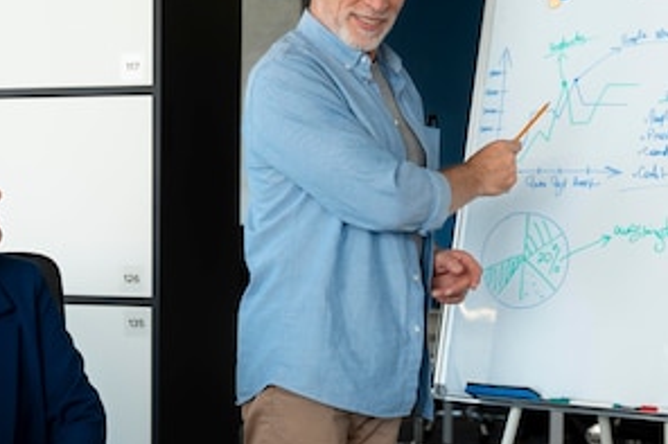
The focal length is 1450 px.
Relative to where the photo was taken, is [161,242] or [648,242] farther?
[161,242]

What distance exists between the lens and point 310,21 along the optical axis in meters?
2.97

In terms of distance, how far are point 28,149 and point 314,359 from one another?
60.1 inches

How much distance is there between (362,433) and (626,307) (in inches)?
23.4

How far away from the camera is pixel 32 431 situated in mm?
2607

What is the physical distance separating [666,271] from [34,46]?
196 cm

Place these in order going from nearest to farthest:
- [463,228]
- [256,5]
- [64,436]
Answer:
1. [64,436]
2. [463,228]
3. [256,5]

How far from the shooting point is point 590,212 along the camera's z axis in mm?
3009

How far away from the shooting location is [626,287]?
2934 millimetres

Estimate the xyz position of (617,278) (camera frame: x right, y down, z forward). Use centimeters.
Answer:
(58, 12, 295)

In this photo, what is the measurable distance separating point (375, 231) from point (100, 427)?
26.2 inches

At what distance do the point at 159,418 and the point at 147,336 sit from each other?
0.72ft

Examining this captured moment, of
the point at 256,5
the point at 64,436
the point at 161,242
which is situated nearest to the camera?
the point at 64,436

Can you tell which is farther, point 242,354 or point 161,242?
point 161,242

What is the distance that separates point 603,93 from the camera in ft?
10.0

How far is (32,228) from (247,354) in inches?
51.7

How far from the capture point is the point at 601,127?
3.04 meters

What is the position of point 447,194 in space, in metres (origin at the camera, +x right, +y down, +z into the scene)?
(0.22, -0.05, 2.80)

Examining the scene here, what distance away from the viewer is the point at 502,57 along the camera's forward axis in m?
3.24

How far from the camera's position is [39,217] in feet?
13.1

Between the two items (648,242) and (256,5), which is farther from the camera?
(256,5)

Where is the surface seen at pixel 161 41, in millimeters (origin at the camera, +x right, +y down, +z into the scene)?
(-457, -476, 3873)

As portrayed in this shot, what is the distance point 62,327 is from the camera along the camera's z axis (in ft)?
8.72
